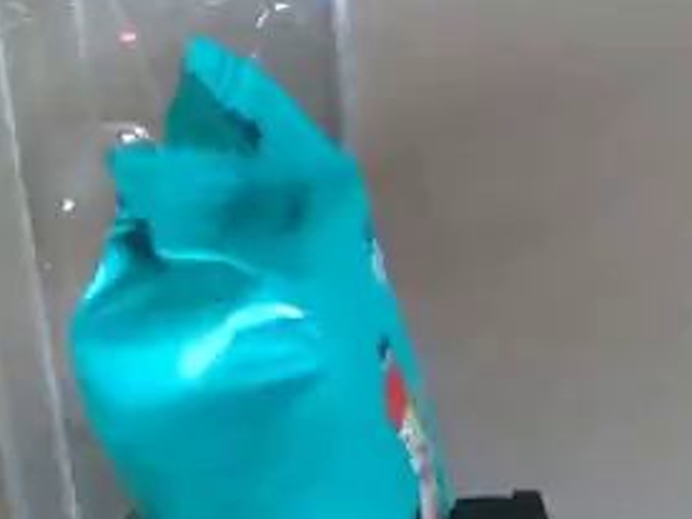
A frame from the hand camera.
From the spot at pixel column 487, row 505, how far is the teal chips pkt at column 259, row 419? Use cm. About 4.6 cm.
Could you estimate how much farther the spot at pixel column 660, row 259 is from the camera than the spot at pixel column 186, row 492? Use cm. About 11.5 cm.
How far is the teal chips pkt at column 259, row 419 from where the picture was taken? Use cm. About 10.0 cm.
